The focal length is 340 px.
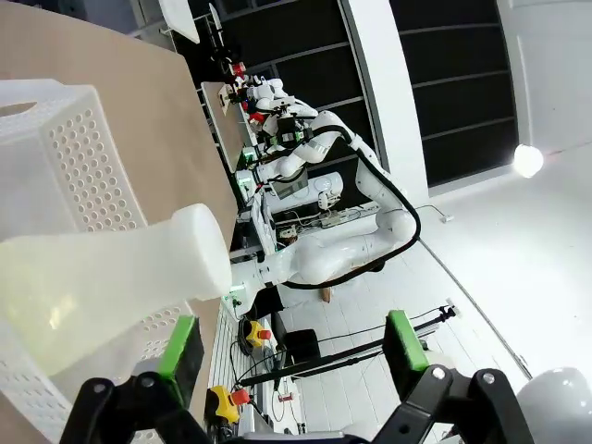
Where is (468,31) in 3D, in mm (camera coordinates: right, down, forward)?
(2921, -3291, 4375)

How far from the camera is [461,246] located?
4277 mm

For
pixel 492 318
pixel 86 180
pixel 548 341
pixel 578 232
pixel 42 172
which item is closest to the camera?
pixel 42 172

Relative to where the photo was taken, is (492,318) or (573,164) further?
(573,164)

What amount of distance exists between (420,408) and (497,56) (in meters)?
6.522

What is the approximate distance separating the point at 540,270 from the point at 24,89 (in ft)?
15.087

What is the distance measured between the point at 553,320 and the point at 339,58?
447.4 cm

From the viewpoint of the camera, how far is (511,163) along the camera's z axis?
5534mm

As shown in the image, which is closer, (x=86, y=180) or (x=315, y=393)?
(x=86, y=180)

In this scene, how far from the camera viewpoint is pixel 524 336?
2.735 meters

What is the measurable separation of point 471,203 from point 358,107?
8.068 feet

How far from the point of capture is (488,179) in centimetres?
548.1

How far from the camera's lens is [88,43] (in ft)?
1.201

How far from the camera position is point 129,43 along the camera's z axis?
53.3cm

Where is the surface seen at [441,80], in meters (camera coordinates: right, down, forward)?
(2.403, -2.416, 4.712)

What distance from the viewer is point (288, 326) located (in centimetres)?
373.5

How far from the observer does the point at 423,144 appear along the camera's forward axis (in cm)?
518.6
